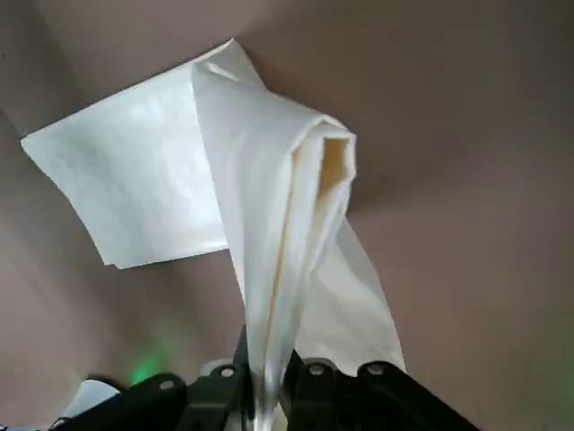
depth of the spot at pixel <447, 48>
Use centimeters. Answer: Roughly 32.7 cm from the viewpoint.
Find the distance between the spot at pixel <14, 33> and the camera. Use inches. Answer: Looks like 17.2 in.
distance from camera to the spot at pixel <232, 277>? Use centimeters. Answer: Depth: 54.5 cm.
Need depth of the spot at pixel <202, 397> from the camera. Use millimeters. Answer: Somewhere near 96 mm.
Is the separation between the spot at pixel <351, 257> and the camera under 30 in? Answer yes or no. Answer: yes
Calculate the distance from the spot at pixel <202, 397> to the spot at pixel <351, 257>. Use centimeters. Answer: roughly 25.0 cm
